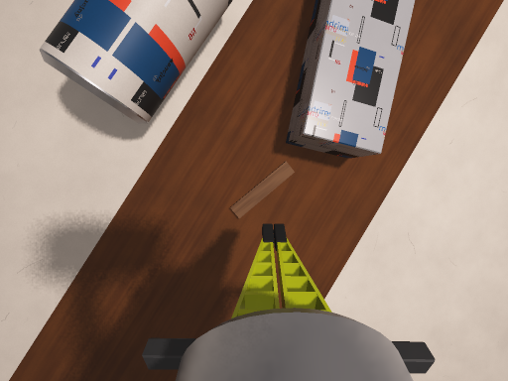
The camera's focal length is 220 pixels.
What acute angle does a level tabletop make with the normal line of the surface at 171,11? 50°
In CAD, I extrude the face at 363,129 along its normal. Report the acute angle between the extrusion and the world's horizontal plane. 90°
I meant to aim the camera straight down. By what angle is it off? 9°
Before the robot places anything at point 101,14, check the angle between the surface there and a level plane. 3°
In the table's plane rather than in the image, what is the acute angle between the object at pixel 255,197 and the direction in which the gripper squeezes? 40°
